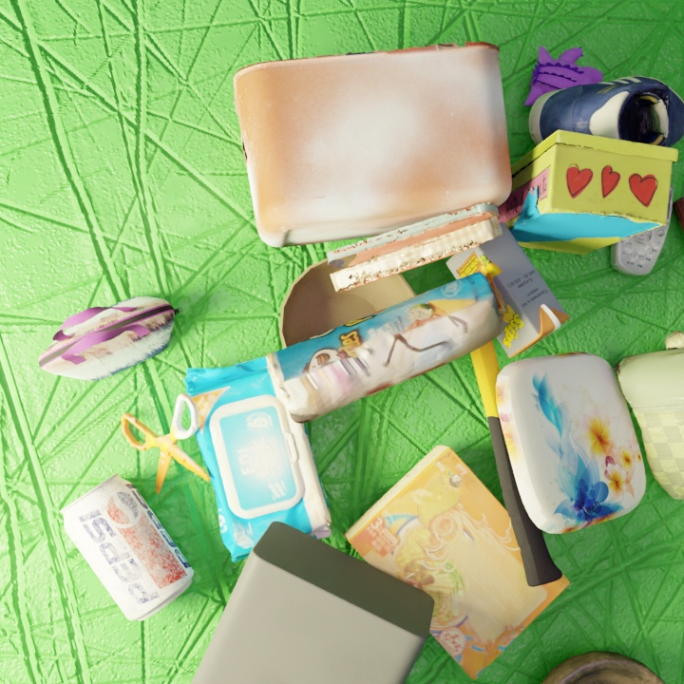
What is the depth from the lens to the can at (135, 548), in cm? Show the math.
Edges: (89, 491), (167, 605)
Real span across the view: about 14.0 cm
Apparent span = sqrt((167 - 89)^2 + (605 - 491)^2) = 138 px
Focal length: about 870 px
Depth = focal length * real span / apparent span = 870 * 14.0 / 138 = 88.3 cm
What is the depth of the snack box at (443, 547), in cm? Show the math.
Edges: (392, 487), (522, 631)
Real span across the view: about 20.7 cm
Apparent span = sqrt((522 - 392)^2 + (631 - 487)^2) = 194 px
Depth = focal length * real span / apparent span = 870 * 20.7 / 194 = 92.8 cm
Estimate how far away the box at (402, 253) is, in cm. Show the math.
Edges: (329, 274), (497, 217)
Real span across the view: about 17.5 cm
Apparent span = sqrt((497 - 329)^2 + (274 - 217)^2) = 177 px
Depth = focal length * real span / apparent span = 870 * 17.5 / 177 = 86.0 cm
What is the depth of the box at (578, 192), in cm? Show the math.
Edges: (499, 207), (670, 207)
Real span across the view: about 17.4 cm
Apparent span = 670 - 499 = 171 px
Depth = focal length * real span / apparent span = 870 * 17.4 / 171 = 88.5 cm
